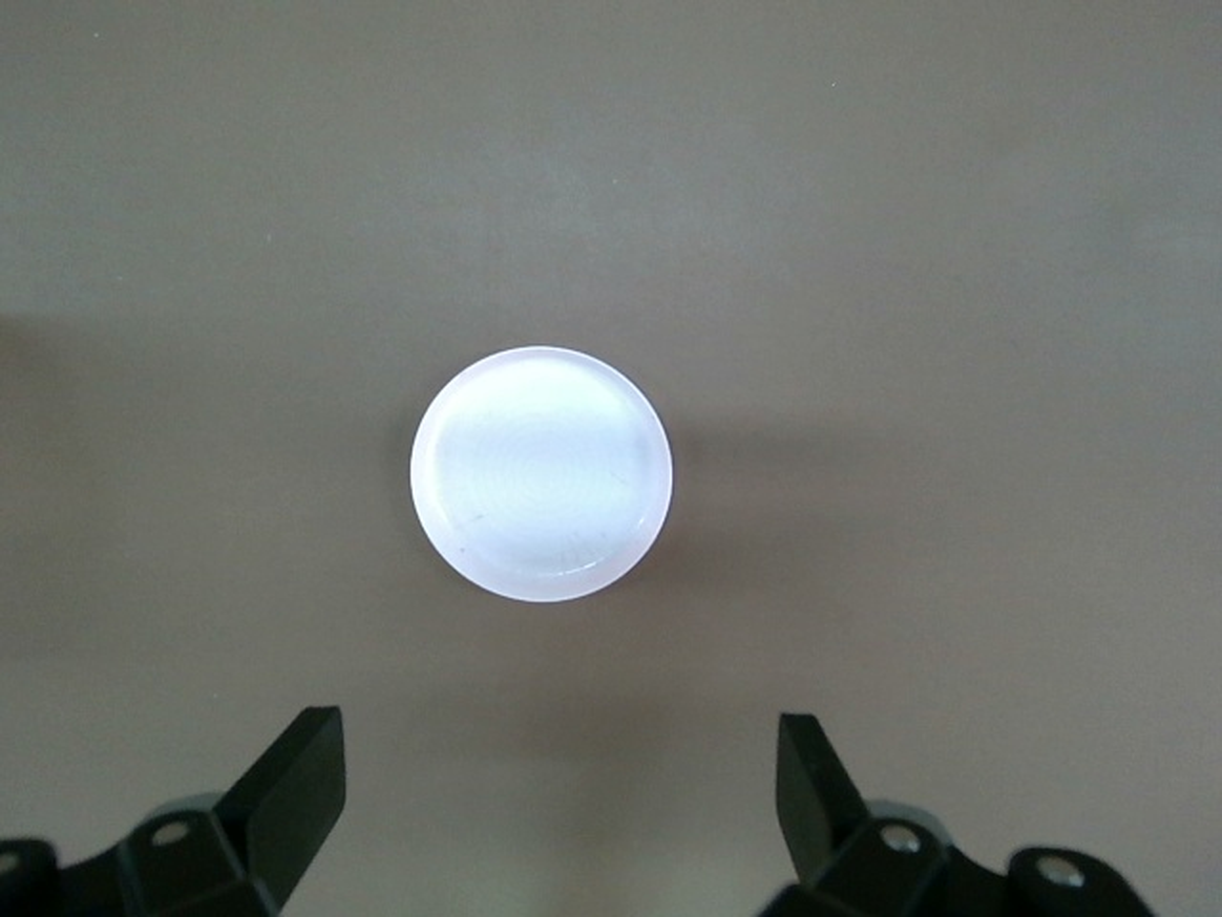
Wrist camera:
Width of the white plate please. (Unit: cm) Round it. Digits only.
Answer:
19
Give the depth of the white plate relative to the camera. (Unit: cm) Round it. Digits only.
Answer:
54
